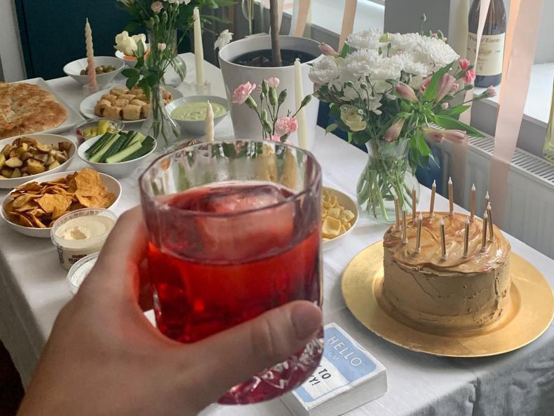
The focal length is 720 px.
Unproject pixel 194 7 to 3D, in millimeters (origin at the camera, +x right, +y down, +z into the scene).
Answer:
(-176, -425, 1541)

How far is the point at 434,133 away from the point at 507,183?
452 millimetres

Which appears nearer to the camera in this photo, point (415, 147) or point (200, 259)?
point (200, 259)

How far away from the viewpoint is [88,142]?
1474mm

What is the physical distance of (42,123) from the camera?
1615 mm

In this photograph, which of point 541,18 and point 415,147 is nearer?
point 415,147

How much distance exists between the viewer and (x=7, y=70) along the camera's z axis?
2690 mm

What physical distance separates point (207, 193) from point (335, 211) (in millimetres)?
657

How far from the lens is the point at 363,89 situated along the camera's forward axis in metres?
1.06

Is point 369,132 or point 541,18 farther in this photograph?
point 541,18

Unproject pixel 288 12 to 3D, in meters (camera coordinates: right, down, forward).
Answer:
(0.04, -0.66, 2.44)

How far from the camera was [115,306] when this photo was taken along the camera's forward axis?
554mm

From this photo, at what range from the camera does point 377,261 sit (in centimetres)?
110

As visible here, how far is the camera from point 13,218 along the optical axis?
123 centimetres

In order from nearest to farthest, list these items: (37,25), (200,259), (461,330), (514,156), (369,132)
(200,259) < (461,330) < (369,132) < (514,156) < (37,25)

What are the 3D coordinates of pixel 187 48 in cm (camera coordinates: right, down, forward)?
(-36, -64, 294)

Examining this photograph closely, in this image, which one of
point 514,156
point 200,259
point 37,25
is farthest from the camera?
point 37,25

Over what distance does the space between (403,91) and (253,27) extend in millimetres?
1575

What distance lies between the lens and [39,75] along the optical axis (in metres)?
2.72

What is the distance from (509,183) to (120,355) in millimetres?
1110

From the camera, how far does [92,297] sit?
56 cm

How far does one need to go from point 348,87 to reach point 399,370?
16.7 inches

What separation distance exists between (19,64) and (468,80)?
2.08m
